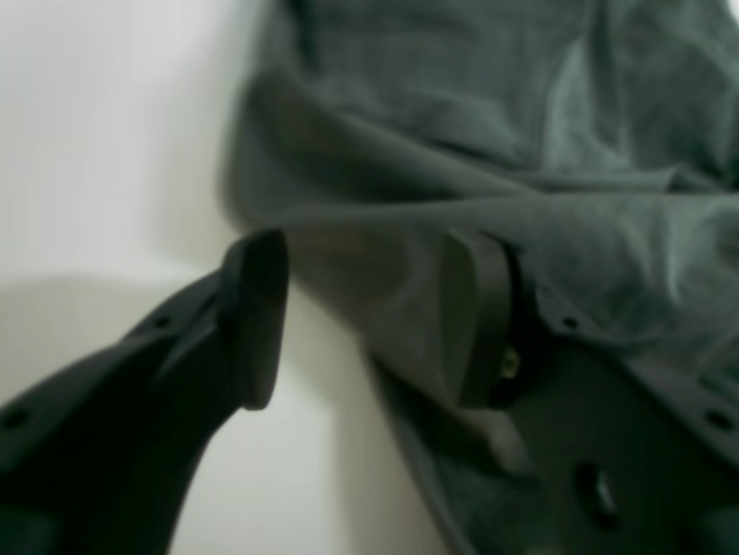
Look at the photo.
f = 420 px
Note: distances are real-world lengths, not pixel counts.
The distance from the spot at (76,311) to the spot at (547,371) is 153 millimeters.
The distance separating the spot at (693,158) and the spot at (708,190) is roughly 16 millimeters.
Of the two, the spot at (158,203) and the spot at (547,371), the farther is the spot at (158,203).
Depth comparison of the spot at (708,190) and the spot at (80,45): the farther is the spot at (708,190).
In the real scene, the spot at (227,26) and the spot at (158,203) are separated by 71 millimeters, point to point.
